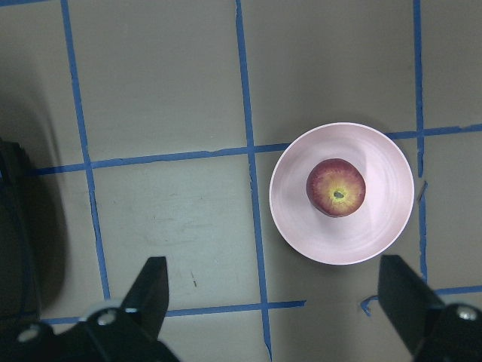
Input: The wide pale pink plate seen at (376,218) is how far from the red apple seen at (335,187)?
Output: 0.113 m
Input: Depth estimate for the red apple seen at (335,187), please.
Output: 0.438 m
Input: What's the camera's distance to the wide pale pink plate seen at (376,218)?
Output: 0.508 m
Input: gripper aperture needed for the red apple seen at (335,187)?
Output: 0.074 m
